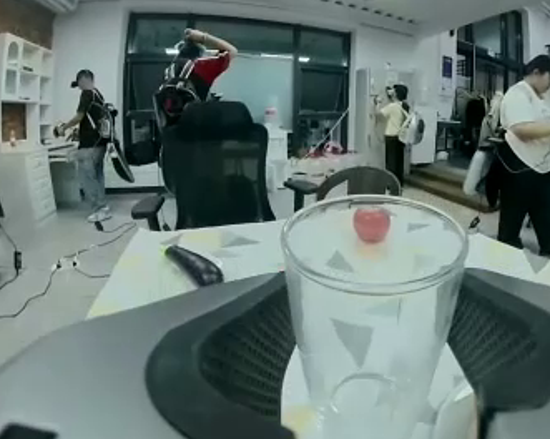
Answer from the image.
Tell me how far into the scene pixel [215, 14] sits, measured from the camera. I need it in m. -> 3.149
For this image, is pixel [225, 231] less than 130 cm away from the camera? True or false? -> true
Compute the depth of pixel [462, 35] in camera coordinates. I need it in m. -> 3.422
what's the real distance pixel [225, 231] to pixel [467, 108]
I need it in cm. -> 573.0
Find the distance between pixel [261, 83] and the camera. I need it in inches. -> 143.2
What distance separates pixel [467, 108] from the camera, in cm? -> 386.7
